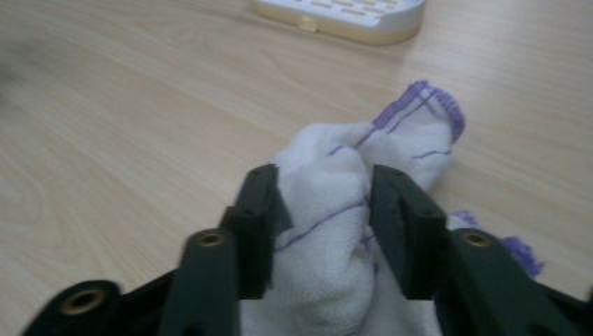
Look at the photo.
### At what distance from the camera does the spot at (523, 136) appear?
The spot at (523, 136) is at a depth of 17.5 cm.

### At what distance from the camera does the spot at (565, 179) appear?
The spot at (565, 179) is at a depth of 15.6 cm.

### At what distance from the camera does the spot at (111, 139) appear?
The spot at (111, 139) is at a depth of 21.8 cm.

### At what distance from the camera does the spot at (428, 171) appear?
The spot at (428, 171) is at a depth of 13.9 cm.

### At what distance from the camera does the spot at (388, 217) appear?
The spot at (388, 217) is at a depth of 8.6 cm.

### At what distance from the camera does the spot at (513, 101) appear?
The spot at (513, 101) is at a depth of 19.1 cm.

